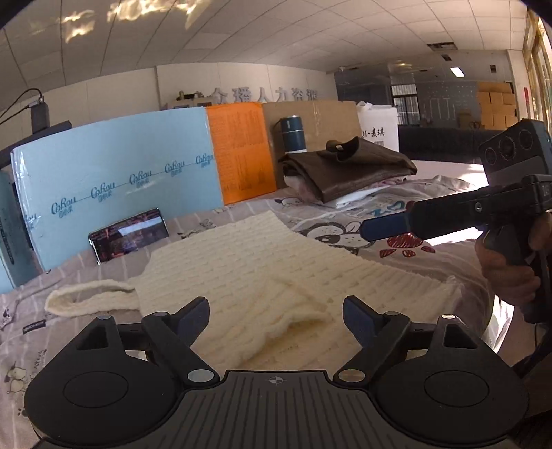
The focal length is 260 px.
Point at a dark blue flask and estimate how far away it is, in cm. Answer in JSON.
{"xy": [293, 135], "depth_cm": 70.3}
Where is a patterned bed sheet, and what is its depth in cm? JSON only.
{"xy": [348, 228], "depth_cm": 38.0}
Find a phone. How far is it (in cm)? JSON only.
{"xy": [129, 235], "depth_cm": 43.9}
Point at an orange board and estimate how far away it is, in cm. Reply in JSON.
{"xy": [242, 155], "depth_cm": 70.9}
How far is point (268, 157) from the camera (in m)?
0.753
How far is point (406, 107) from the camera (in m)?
5.272
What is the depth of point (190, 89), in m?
3.650
